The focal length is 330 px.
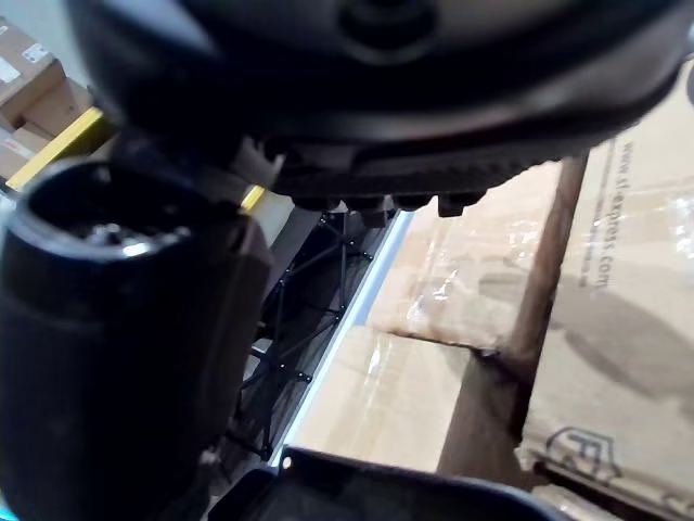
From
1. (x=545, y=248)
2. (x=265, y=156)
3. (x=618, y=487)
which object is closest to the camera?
(x=265, y=156)

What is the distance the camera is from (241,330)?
69 millimetres

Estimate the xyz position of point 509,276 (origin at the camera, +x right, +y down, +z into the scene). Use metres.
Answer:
(0.093, 0.005, 0.199)

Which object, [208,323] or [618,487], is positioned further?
[618,487]

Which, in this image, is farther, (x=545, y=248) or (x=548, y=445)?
(x=545, y=248)

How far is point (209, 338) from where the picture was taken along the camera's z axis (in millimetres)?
62

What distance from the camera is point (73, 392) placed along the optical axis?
0.052m

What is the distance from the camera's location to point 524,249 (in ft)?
0.658

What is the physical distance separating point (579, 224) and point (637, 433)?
113mm

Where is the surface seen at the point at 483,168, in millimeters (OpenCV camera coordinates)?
(25, -19, 64)

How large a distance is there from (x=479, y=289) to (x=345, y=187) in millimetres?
163

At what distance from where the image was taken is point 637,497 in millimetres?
120

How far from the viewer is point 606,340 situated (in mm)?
155

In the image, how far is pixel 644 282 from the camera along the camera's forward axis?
15.6 cm

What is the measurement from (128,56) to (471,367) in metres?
0.193

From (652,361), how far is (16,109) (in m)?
1.161

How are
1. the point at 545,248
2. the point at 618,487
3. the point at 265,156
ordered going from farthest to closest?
the point at 545,248 > the point at 618,487 > the point at 265,156

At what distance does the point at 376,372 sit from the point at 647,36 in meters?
0.213

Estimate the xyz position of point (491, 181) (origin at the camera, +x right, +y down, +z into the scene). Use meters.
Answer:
(0.029, -0.018, 0.070)

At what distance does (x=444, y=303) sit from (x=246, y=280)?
0.586ft

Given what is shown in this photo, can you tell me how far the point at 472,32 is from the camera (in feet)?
0.144

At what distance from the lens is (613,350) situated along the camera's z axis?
151 millimetres
